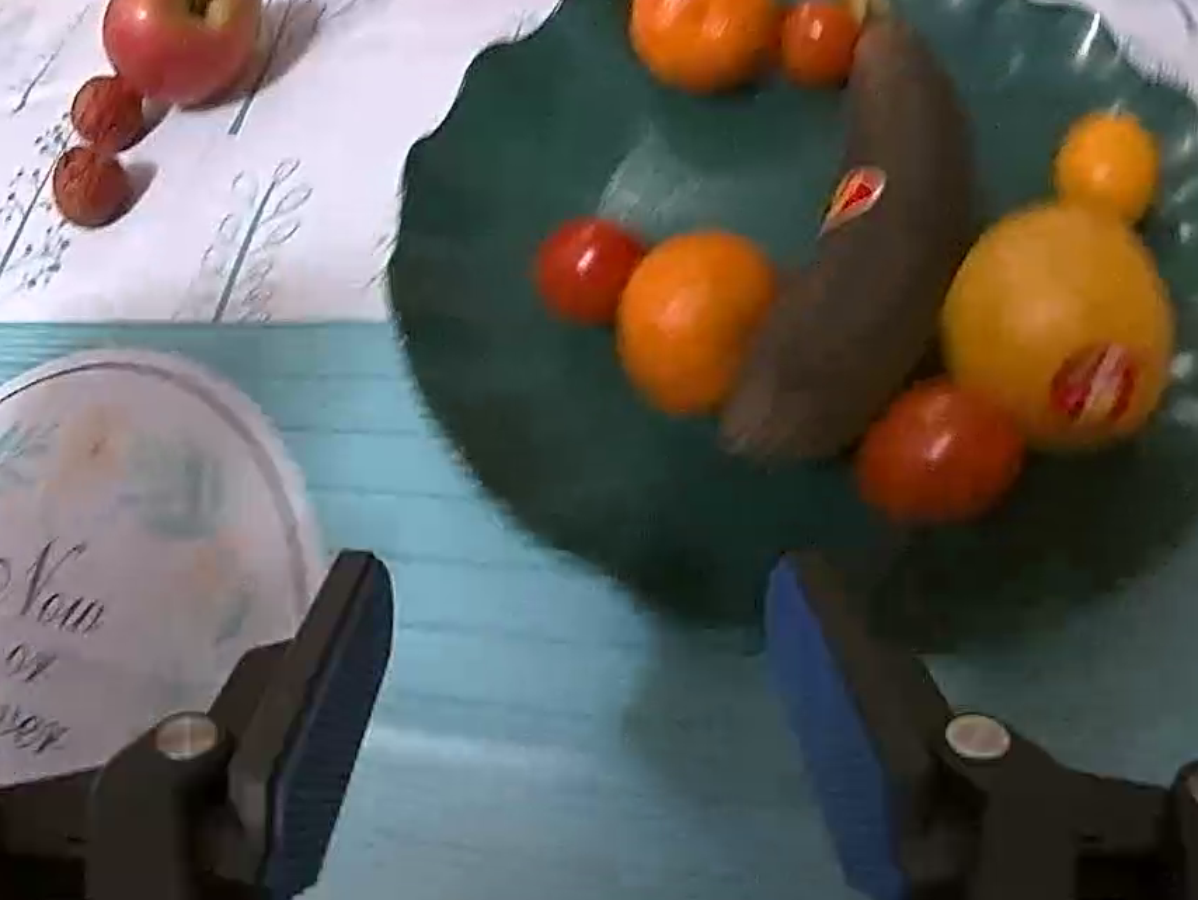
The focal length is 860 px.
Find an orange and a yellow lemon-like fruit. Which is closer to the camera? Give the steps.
Orange: pixel (696, 301), depth ≈ 17.9 cm
Yellow lemon-like fruit: pixel (1054, 313), depth ≈ 15.3 cm
Depths: 15.3 < 17.9
Closer to the camera: yellow lemon-like fruit
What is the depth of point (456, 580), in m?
0.195
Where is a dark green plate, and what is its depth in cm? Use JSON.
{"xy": [556, 129], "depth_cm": 25.8}
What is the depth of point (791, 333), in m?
0.166
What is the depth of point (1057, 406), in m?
0.155
